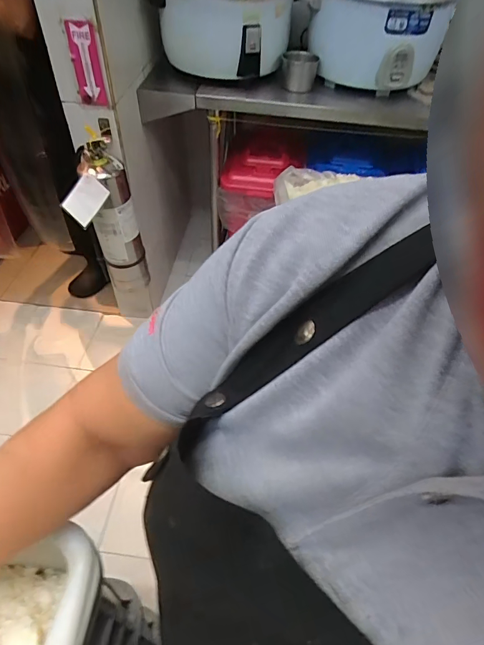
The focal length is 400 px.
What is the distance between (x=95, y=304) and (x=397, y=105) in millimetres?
1391

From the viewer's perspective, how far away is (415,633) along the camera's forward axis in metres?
0.153

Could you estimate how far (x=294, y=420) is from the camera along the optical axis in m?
0.207

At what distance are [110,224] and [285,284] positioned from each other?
1.122 meters

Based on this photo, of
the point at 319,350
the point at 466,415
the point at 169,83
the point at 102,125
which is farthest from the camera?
the point at 169,83

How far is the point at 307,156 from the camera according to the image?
4.860ft

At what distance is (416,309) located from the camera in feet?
0.571

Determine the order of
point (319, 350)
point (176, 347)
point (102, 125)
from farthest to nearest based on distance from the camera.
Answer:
1. point (102, 125)
2. point (176, 347)
3. point (319, 350)

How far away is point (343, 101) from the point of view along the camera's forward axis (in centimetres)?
132.9

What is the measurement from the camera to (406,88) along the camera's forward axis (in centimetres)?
133.4

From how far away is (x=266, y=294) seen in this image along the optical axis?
0.222 meters

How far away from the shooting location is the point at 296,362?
0.679 feet

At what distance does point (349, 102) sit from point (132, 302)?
1.080m

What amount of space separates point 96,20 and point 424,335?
4.237 feet

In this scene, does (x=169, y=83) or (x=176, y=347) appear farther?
(x=169, y=83)

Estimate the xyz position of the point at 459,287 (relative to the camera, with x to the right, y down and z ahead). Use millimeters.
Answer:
(88, -14, 163)

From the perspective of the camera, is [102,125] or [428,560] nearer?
[428,560]

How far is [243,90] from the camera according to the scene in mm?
1267

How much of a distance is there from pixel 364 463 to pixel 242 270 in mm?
120

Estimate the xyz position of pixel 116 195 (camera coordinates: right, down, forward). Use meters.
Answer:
(-0.367, -0.373, 1.183)

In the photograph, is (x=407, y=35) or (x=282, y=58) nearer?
(x=407, y=35)

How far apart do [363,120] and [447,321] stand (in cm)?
139.1

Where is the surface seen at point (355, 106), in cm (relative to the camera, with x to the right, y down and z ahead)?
(37.4, -71.0, 132.5)
